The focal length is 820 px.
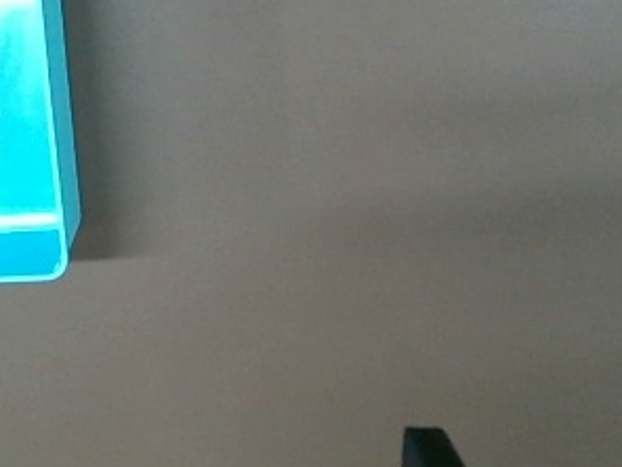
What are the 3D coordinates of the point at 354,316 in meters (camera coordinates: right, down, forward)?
(0.032, 0.064, 0.659)

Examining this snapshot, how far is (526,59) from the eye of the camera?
24.47 inches

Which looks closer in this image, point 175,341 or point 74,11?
point 74,11

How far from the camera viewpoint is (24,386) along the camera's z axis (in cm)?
64.8

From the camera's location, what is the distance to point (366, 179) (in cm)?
63.3

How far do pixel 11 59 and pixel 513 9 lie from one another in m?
0.38

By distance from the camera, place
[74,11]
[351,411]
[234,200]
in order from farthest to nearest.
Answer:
1. [351,411]
2. [234,200]
3. [74,11]

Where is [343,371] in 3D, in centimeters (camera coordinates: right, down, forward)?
(2.4, 10.9, 66.9)

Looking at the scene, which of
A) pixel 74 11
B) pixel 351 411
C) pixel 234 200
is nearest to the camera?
pixel 74 11

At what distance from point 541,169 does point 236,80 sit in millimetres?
242

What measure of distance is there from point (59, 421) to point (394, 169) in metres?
0.34

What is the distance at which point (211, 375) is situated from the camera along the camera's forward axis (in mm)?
660

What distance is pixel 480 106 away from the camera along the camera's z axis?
62.7 cm

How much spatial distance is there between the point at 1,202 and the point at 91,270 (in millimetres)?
88

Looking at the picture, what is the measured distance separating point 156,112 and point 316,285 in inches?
7.21

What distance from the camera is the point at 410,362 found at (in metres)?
0.67

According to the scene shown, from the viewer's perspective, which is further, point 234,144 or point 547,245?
point 547,245

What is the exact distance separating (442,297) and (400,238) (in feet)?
0.19

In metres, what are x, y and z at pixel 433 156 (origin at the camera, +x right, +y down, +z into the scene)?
(0.092, -0.059, 0.633)

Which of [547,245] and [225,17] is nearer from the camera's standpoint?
[225,17]

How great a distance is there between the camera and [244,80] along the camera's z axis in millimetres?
604

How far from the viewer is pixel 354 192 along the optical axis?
63.4 centimetres

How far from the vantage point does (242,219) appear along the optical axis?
2.070 ft
